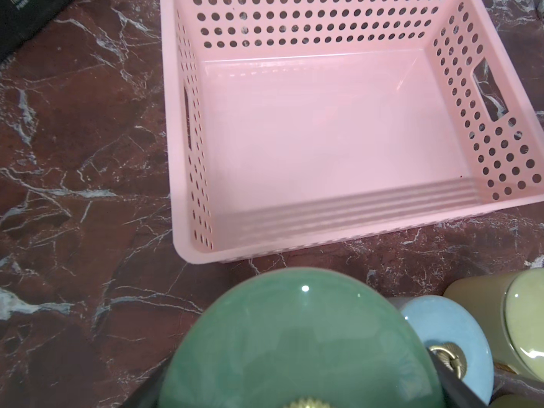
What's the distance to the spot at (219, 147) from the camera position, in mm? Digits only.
300
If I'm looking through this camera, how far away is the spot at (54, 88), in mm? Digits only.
323
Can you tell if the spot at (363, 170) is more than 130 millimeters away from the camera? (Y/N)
Y.
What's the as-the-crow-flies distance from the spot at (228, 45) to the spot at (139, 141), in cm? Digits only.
14.7
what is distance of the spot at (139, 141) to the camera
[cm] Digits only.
30.5
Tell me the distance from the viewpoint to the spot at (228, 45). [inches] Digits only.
12.6
